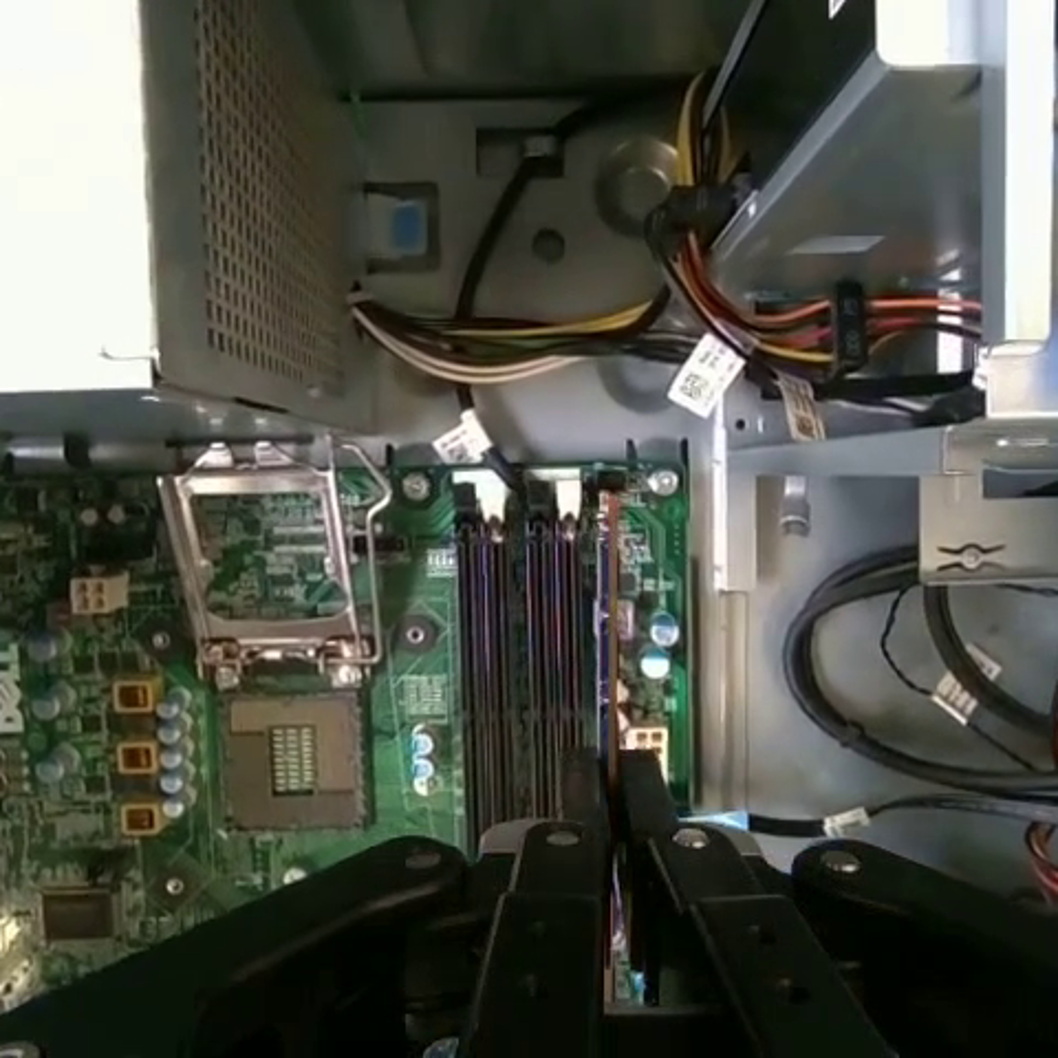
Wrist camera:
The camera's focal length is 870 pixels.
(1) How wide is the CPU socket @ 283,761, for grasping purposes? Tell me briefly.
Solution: Around 4cm, I'd say.
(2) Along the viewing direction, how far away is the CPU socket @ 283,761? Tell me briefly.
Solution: Estimated at 26cm.
